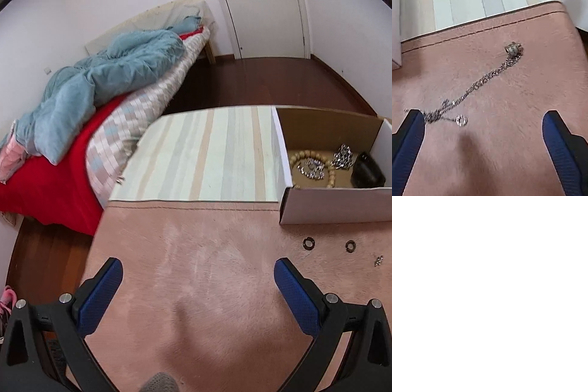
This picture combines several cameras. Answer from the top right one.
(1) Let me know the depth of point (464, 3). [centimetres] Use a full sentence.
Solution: The depth of point (464, 3) is 19 cm.
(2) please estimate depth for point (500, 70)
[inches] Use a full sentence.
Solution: The range from the camera to point (500, 70) is 7 in.
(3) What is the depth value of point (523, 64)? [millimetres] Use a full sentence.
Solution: Point (523, 64) lies at roughly 172 mm from the camera.
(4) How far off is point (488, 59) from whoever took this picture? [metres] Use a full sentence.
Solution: The camera is separated from point (488, 59) by 0.18 m.
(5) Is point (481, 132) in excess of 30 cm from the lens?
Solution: Nope
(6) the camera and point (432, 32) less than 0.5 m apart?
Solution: Yep
